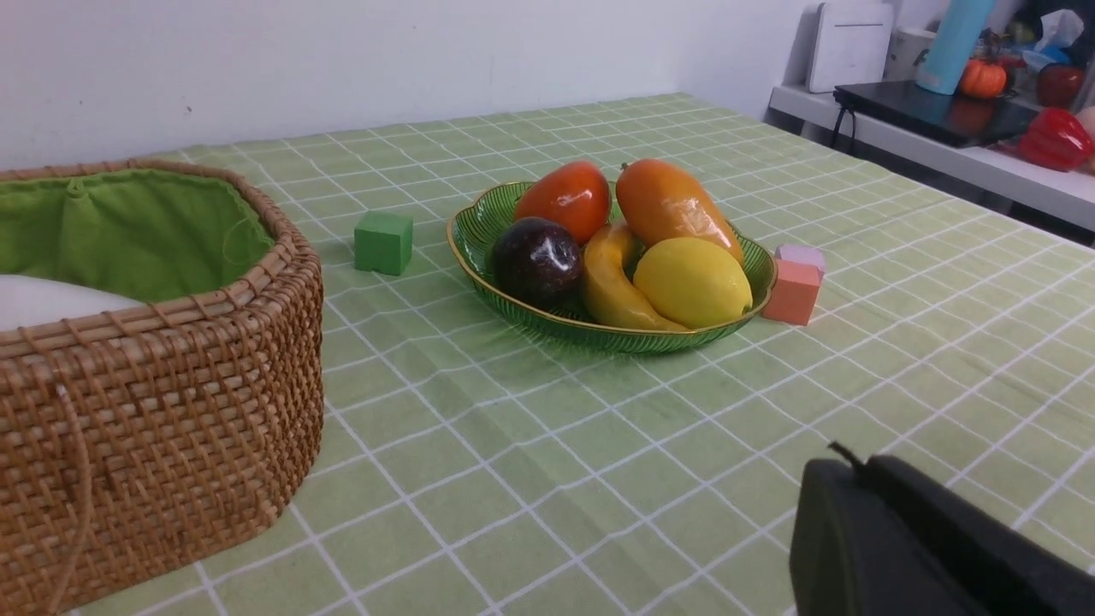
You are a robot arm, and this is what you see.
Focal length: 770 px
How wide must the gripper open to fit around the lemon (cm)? about 6.4 cm
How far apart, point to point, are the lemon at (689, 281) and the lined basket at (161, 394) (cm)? about 34.0 cm
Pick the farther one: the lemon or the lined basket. the lemon
